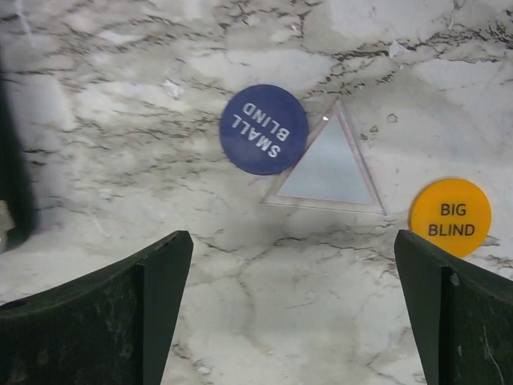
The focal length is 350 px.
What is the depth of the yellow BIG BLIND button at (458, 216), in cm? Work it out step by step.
Real size ≈ 5.0 cm
Endpoints: (418, 193), (488, 233)
Apparent size = √((488 − 418)² + (233 − 193)²) = 81 px
Distance from the camera = focal length × real size ÷ apparent size = 350 × 5.0 ÷ 81 = 21.6 cm
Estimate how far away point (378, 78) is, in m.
0.192
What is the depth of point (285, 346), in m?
0.212
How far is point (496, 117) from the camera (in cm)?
19.9
